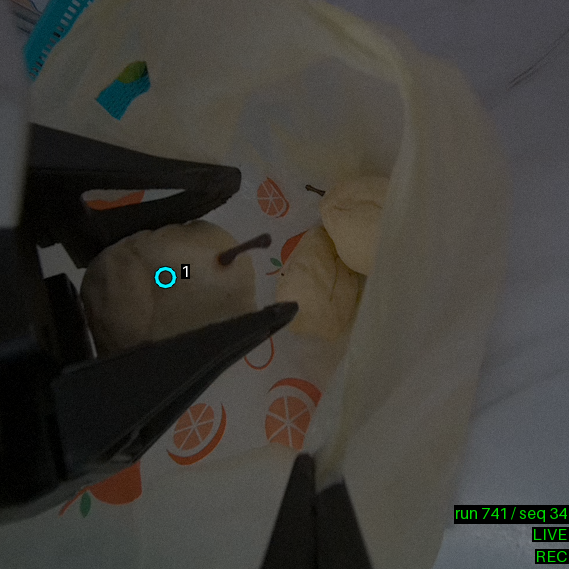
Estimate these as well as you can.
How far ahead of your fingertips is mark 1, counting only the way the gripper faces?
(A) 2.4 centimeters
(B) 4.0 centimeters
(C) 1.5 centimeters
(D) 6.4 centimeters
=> (D)
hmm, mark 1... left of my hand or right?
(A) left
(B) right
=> (A)
